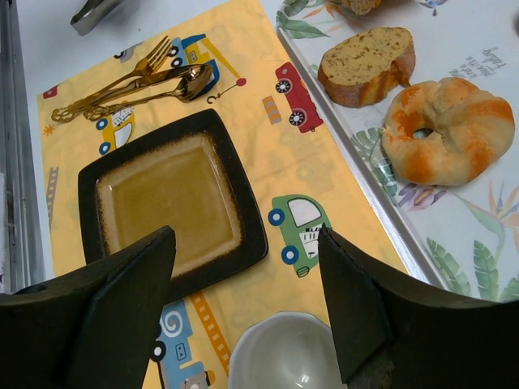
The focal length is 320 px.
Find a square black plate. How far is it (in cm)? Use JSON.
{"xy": [206, 121], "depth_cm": 37.4}
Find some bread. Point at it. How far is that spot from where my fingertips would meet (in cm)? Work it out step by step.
Where the fingertips would meet: at (246, 234), depth ≈ 14.9 cm
Bread: at (359, 70), depth ≈ 34.5 cm
Forward = object depth - fingertip depth = 34.5 - 14.9 = 19.6 cm
Right of the fingertips ≈ 11.5 cm
Down from the fingertips ≈ -15.7 cm
Total distance = √(forward² + right² + down²) = √(19.6² + 11.5² + (-15.7)²) = 27.6 cm
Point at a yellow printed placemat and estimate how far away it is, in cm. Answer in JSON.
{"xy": [290, 157], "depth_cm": 36.0}
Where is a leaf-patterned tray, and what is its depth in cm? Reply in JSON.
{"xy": [458, 232], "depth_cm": 29.4}
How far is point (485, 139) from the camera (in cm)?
27.4
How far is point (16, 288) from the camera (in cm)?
38.6
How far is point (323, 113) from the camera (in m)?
0.369
